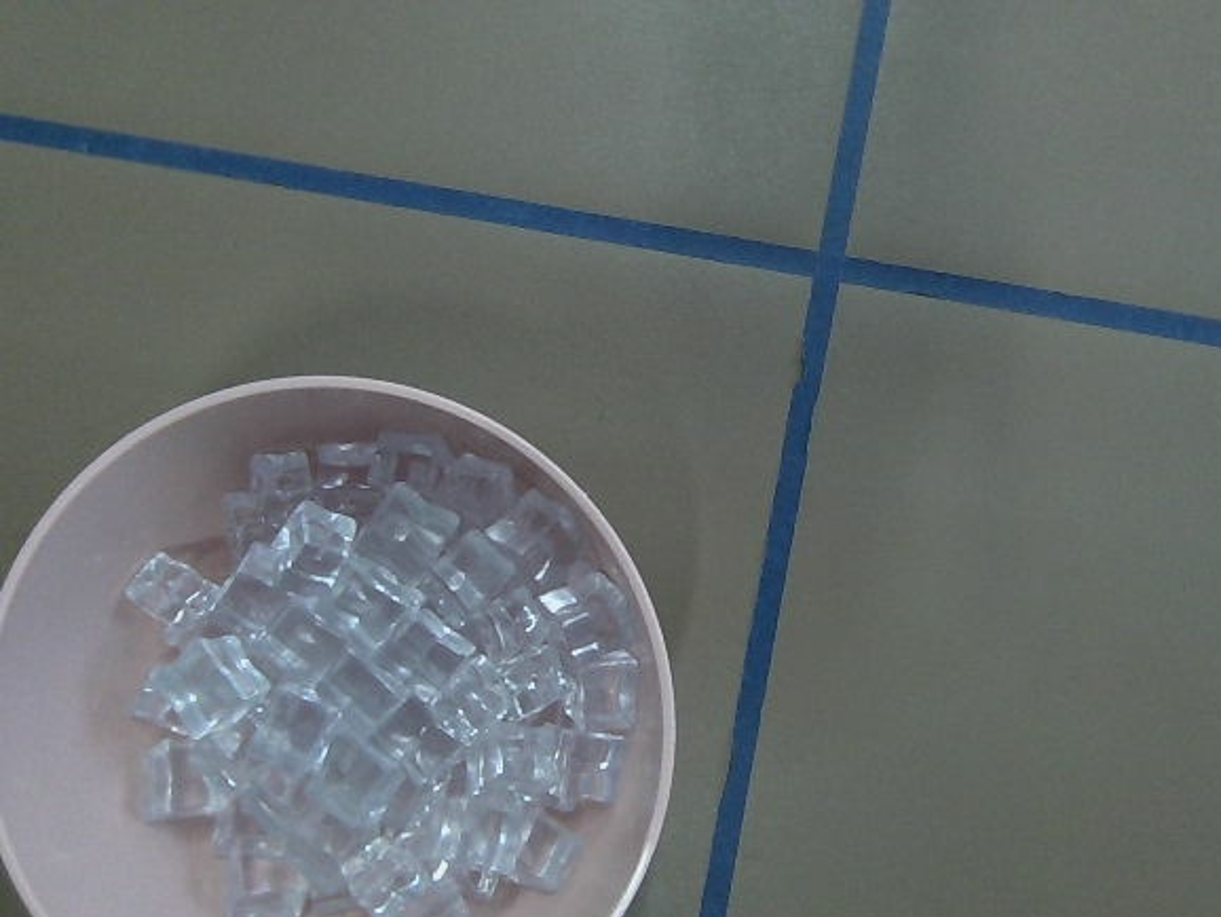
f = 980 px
Edge to edge, how wide is the ice at (184, 787) in inches? About 1.1 inches
From the camera, how far is the ice at (184, 787) in inches? About 13.0 inches
For the log: distance between the ice at (184, 787) and the pink bowl at (123, 892) in inches? About 1.4 inches
